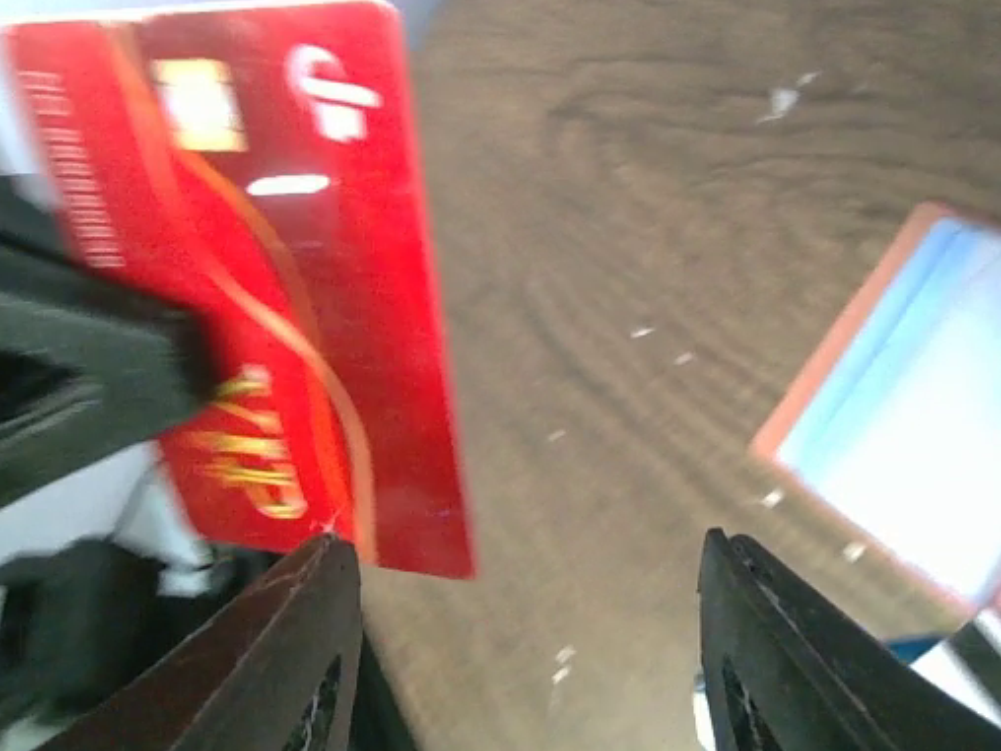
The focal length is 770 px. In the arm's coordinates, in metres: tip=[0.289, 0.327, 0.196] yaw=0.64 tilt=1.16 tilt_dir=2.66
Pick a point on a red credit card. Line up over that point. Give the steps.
Red credit card: pixel (229, 144)
Spot straight below the gripper: (999, 676)
Error right in the image ≈ -0.007 m
Error up in the image ≈ 0.046 m
Image right, in the arm's axes = (cos(yaw), sin(yaw)) = (cos(0.64), sin(0.64)) = (0.802, 0.597)
Image up, in the arm's axes = (-sin(yaw), cos(yaw)) = (-0.597, 0.802)
Move = error right × image right + error up × image up = -0.007 × (0.802, 0.597) + 0.046 × (-0.597, 0.802) = (-0.033, 0.033) m
Goal = tip + move = (0.289, 0.327) + (-0.033, 0.033) = (0.256, 0.360) m
Length of the move = √((-0.033)² + 0.033²) = 0.047 m
Lined up before the move (within 0.02 m)? 0.047 ≥ 0.02, so no
